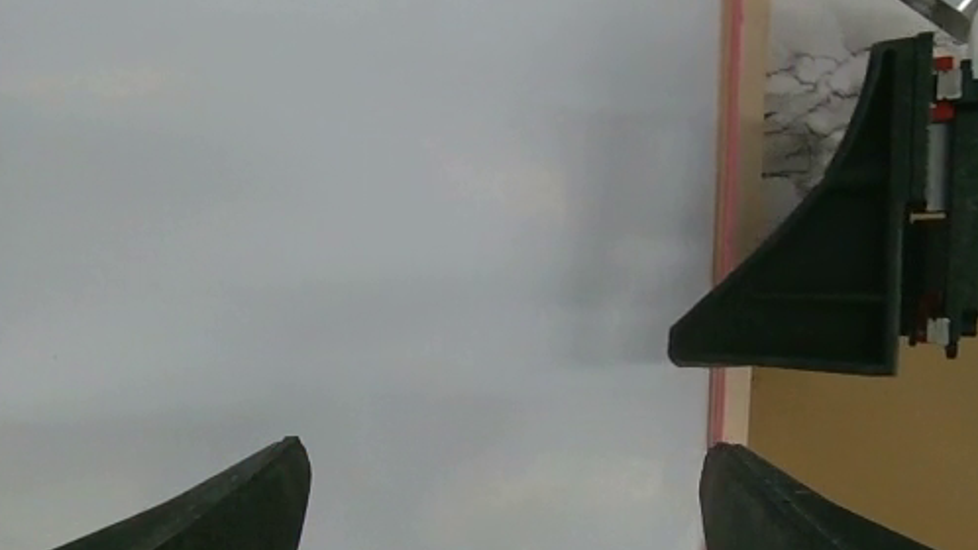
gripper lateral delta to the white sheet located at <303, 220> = left by 84 mm
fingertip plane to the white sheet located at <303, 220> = 148 mm
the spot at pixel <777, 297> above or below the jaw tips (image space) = above
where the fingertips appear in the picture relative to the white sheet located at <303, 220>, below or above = below
